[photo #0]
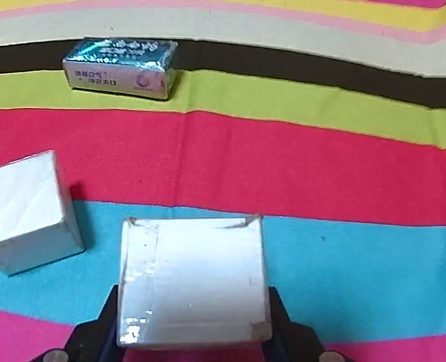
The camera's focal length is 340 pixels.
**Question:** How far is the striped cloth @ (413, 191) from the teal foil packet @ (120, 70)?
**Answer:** 191 mm

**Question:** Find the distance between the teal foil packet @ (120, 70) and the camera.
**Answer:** 192 mm

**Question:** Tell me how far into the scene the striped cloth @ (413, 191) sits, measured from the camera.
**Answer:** 187 mm

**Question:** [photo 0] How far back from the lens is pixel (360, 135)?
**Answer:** 209 mm

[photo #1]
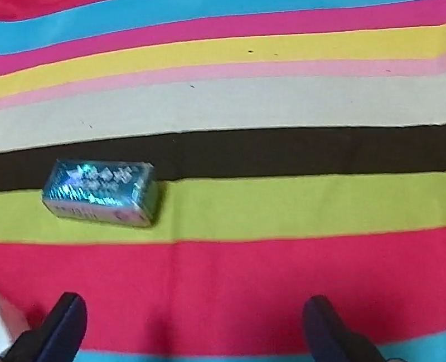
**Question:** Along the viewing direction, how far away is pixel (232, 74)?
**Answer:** 281 mm

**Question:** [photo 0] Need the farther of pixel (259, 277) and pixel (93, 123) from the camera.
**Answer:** pixel (93, 123)

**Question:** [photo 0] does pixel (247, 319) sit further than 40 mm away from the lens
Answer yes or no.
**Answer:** yes

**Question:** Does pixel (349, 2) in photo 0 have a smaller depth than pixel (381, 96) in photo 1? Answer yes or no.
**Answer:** no

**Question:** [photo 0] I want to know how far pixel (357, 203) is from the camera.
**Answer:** 179 mm

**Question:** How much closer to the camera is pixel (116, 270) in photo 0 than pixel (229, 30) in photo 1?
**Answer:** 175 mm

